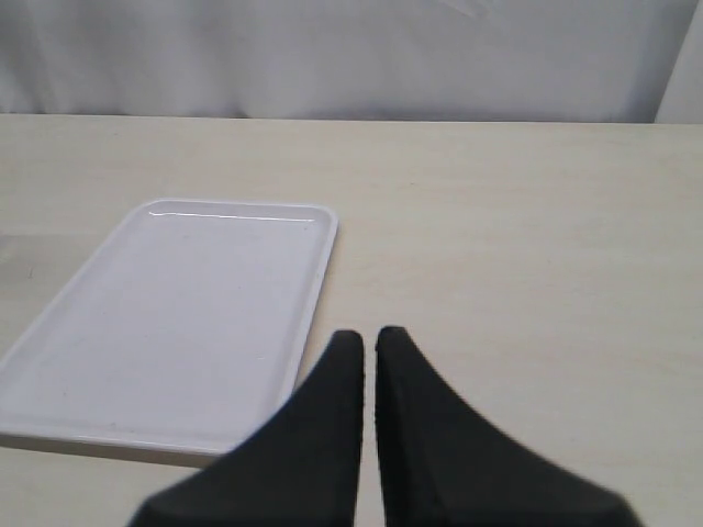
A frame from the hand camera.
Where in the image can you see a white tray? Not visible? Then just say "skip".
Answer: (166, 320)
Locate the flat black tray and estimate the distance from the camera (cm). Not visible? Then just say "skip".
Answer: skip
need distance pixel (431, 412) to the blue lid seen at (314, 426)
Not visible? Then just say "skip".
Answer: skip
